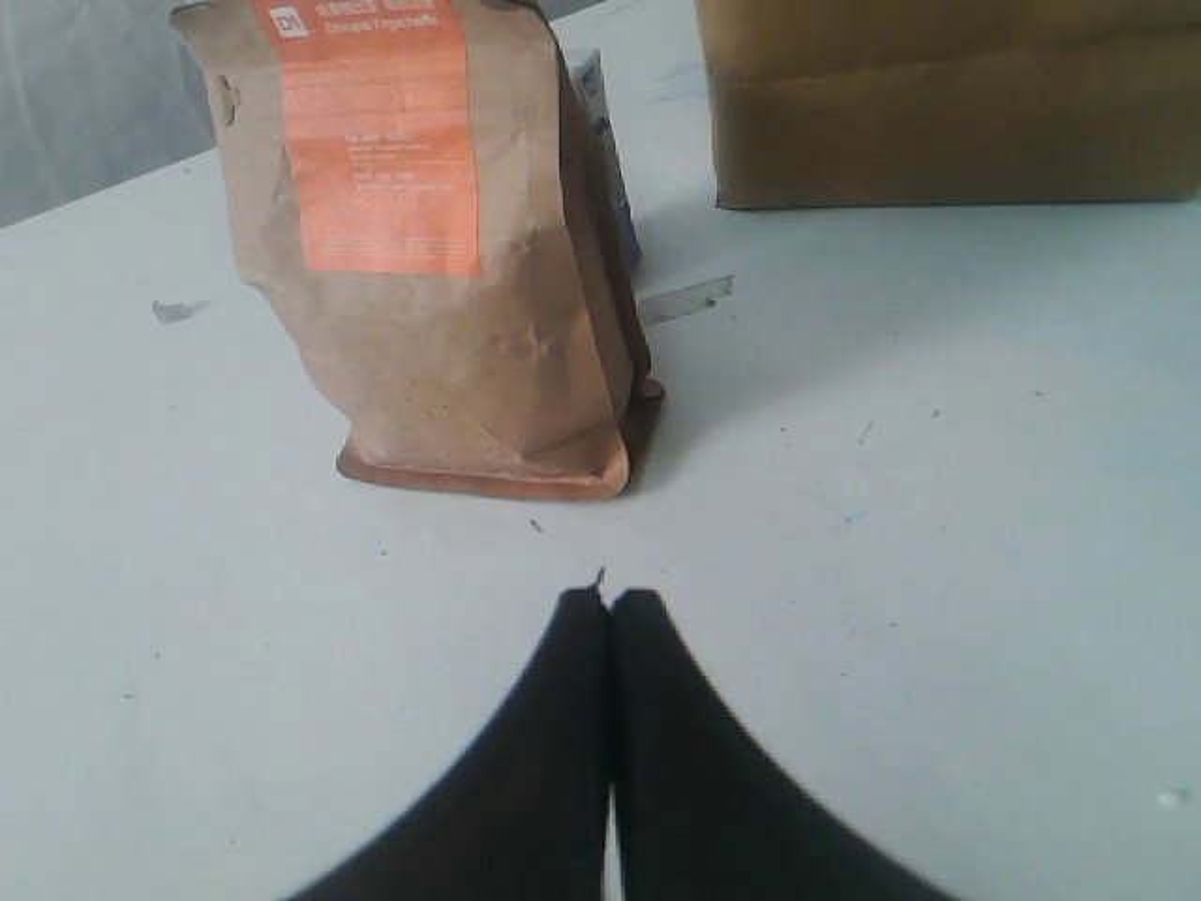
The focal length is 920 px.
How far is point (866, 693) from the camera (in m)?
0.255
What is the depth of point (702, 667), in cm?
27.0
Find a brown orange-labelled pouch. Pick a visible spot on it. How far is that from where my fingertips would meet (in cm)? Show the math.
Where the fingertips would meet: pixel (610, 655), depth ≈ 12.0 cm
Brown orange-labelled pouch: pixel (423, 224), depth ≈ 27.6 cm
Ahead = object depth − fingertip depth = 27.6 − 12.0 = 15.6 cm
Right of the fingertips ≈ -5.4 cm
Down from the fingertips ≈ -8.7 cm
Distance = √(ahead² + right² + down²) = √(15.6² + (-5.4)² + (-8.7)²) = 18.7 cm
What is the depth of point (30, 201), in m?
0.705
